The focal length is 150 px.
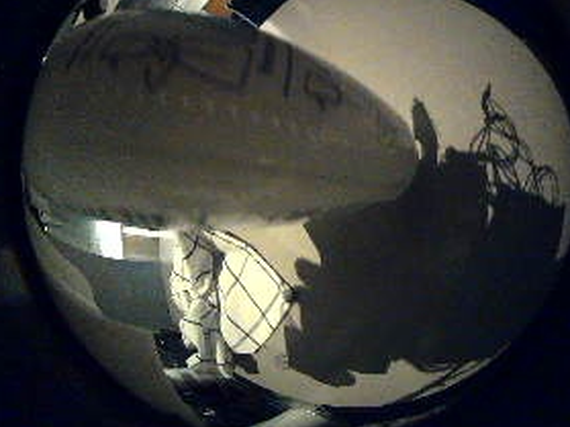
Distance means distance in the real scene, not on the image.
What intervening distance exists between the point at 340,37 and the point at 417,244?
0.227 m

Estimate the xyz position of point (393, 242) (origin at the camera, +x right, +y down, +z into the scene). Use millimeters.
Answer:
(66, 22, 84)

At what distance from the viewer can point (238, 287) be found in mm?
201

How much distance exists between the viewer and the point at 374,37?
6.7 cm

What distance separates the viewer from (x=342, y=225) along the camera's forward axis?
10.9cm

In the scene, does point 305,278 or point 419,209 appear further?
point 305,278

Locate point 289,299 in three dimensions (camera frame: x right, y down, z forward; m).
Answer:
(0.002, 0.079, 0.137)

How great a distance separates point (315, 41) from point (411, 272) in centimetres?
27.4

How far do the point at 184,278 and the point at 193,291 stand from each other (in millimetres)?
31

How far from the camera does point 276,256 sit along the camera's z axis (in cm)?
15.6

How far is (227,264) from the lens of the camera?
21.9 cm

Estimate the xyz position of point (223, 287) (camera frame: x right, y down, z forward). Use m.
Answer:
(-0.094, 0.117, 0.228)

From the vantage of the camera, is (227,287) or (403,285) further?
(227,287)

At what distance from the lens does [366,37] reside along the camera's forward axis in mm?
73

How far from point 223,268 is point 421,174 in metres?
0.258

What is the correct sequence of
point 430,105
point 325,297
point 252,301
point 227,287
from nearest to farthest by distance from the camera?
point 430,105 → point 325,297 → point 252,301 → point 227,287

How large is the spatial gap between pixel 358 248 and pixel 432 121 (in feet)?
0.329

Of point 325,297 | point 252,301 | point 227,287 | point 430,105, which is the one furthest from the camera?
point 227,287

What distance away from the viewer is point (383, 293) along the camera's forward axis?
0.291 ft

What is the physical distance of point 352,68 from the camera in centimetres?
9.2

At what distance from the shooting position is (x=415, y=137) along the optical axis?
0.226ft
